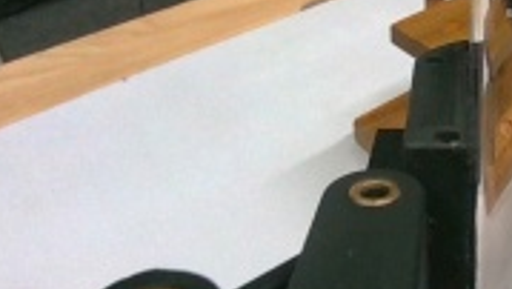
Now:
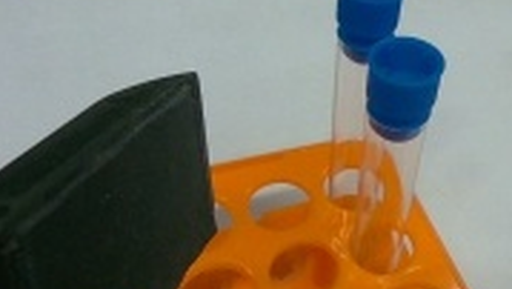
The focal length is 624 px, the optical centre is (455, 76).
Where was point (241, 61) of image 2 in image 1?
out of view
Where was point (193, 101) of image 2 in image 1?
on the gripper
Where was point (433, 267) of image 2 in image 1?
out of view
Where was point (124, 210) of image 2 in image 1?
on the gripper
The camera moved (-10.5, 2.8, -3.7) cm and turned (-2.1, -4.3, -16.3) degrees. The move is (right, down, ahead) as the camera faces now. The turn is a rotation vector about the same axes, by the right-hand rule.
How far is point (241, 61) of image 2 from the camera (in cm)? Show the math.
Same point in image 1: out of view, so can't triangulate
Estimated depth ≈ 29.1 cm
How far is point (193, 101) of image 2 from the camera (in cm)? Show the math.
Same point in image 1: it moves with the camera, so can't triangulate
Estimated depth ≈ 8.4 cm
